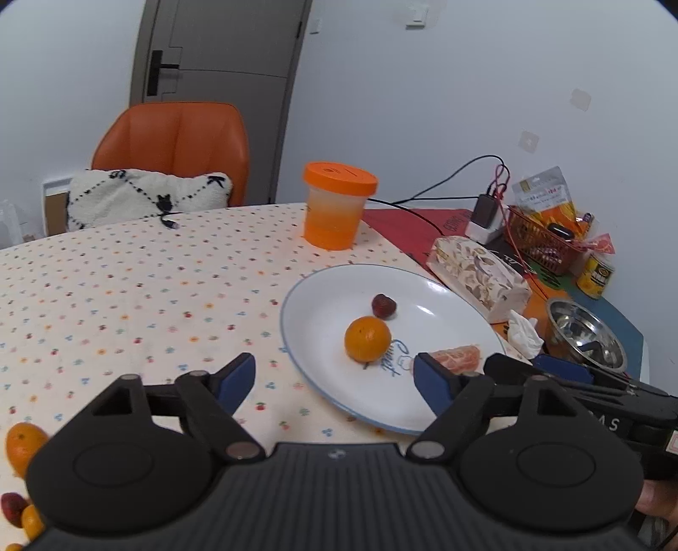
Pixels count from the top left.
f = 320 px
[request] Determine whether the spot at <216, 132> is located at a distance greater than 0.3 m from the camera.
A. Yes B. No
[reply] A.
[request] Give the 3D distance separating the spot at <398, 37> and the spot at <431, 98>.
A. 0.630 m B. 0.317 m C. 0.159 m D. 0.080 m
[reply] B.
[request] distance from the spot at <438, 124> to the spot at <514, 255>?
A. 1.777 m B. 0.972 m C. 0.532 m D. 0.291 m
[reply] C.
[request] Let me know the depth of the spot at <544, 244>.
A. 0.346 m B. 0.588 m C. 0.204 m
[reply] B.
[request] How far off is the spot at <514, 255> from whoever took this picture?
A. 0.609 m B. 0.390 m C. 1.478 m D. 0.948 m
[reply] A.
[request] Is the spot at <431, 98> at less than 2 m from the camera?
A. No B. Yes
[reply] B.
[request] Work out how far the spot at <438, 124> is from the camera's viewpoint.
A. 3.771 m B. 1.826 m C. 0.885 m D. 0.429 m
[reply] C.
